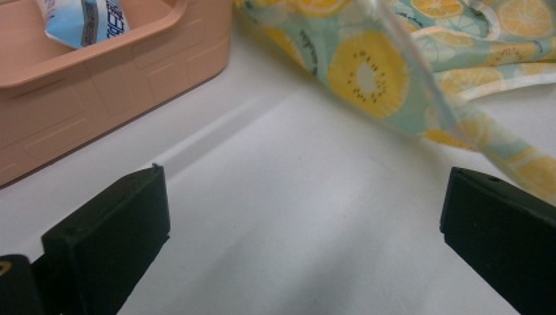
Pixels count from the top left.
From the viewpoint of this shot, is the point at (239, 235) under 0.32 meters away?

yes

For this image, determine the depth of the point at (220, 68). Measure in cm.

The point at (220, 68) appears at a camera distance of 18.7 centimeters.

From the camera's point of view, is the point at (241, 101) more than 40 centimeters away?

no

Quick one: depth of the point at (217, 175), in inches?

The point at (217, 175) has a depth from the camera of 5.8 inches.

